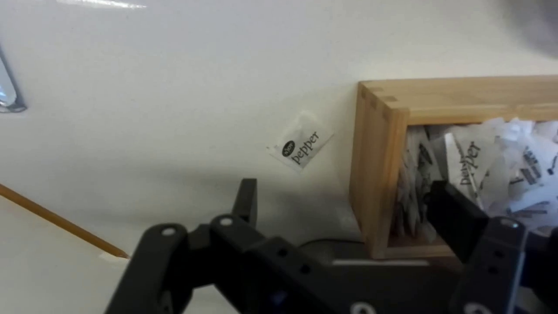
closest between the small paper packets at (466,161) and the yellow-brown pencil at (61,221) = small paper packets
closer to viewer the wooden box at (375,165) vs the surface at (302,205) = wooden box at (375,165)
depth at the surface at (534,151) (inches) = 5.6
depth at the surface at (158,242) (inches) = 4.0
